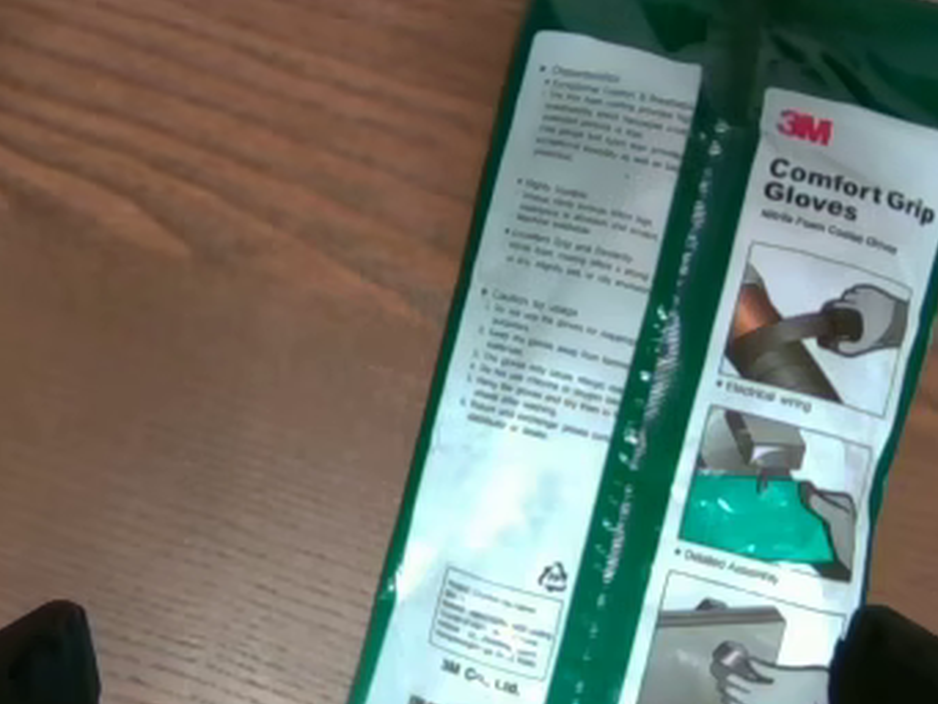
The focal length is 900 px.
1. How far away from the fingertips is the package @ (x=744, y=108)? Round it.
0.21 meters
